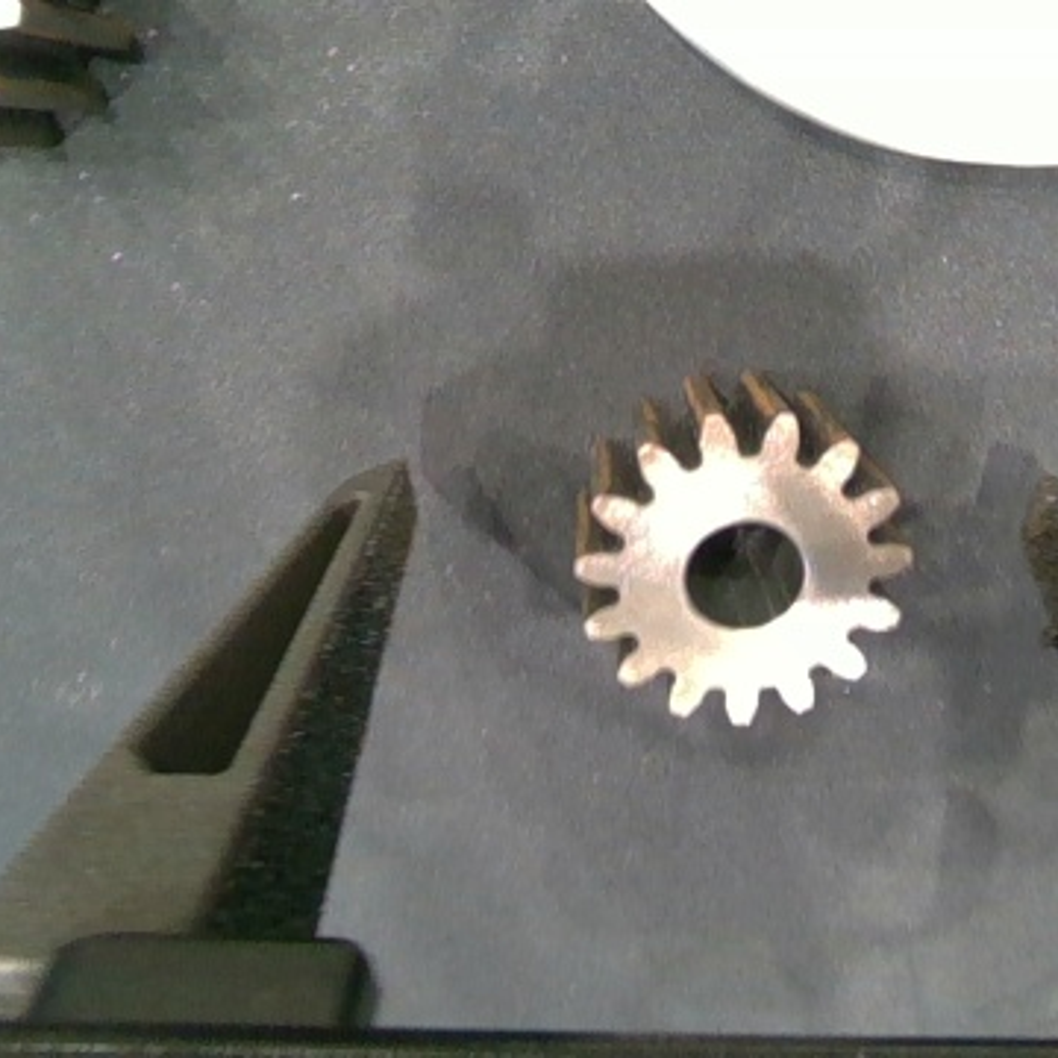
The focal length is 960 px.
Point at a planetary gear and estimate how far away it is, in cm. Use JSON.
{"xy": [742, 504], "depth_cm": 11.0}
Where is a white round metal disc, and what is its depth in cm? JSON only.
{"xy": [1003, 83], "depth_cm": 11.4}
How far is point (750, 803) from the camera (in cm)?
16.2
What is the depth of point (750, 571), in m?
0.125
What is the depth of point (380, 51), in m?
0.116
